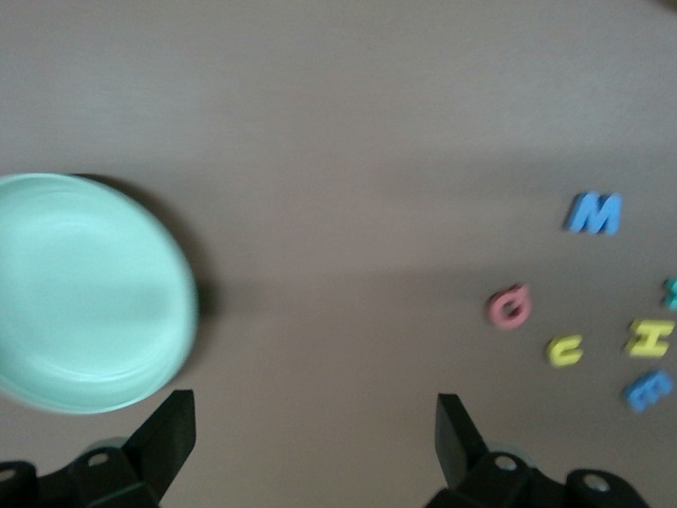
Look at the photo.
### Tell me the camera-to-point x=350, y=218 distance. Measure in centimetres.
I'd say 33 cm.

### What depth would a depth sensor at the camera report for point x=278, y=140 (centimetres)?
Roughly 32 cm.

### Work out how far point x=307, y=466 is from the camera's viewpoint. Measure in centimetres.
Somewhere near 40 cm.

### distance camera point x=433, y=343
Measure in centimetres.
About 37 cm.

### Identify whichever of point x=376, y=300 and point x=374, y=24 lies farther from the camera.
Point x=376, y=300 is more distant.

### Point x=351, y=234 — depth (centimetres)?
About 34 cm from the camera.

